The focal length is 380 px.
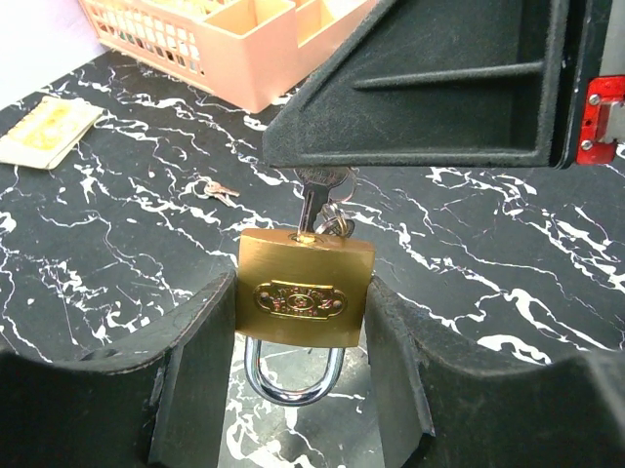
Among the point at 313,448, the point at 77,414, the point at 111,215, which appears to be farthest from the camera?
the point at 111,215

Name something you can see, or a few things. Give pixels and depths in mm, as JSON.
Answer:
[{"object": "steel shackle", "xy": [291, 377], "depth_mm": 260}, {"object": "silver key", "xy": [317, 200], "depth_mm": 145}, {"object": "brass padlock", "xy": [306, 287], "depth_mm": 134}]

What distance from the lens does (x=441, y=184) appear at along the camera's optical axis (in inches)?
13.95

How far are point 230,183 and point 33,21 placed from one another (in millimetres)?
366

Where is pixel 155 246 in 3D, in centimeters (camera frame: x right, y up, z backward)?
(-13.0, -0.8, -33.3)

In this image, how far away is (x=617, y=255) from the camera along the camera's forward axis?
30.0 cm

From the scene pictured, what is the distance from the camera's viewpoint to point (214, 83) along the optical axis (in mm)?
445

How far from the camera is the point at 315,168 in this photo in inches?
4.82

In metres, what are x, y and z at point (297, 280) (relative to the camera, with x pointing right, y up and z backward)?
(-0.003, -0.015, -0.135)

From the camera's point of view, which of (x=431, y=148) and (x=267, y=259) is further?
(x=267, y=259)

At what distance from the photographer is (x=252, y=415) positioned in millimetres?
247

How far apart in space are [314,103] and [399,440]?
3.76 inches

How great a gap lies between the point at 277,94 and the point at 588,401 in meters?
0.453

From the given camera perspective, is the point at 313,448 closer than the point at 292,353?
Yes

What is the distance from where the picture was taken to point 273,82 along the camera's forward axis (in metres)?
0.430

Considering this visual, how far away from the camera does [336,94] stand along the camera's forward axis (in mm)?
114

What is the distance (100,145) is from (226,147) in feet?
0.471

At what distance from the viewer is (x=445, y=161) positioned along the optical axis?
105 millimetres
